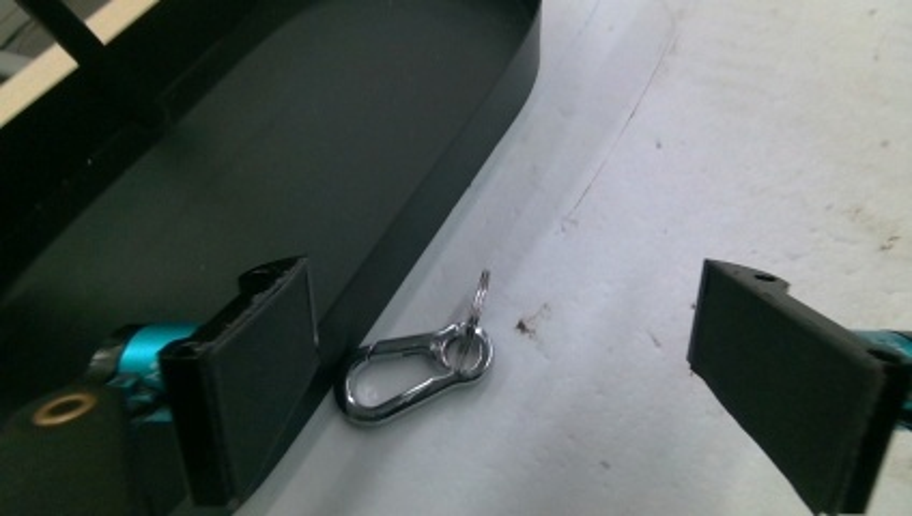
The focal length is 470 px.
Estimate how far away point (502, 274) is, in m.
0.153
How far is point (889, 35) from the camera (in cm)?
18.1
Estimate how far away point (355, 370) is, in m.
0.140
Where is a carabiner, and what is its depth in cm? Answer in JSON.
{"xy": [463, 336], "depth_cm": 14.3}
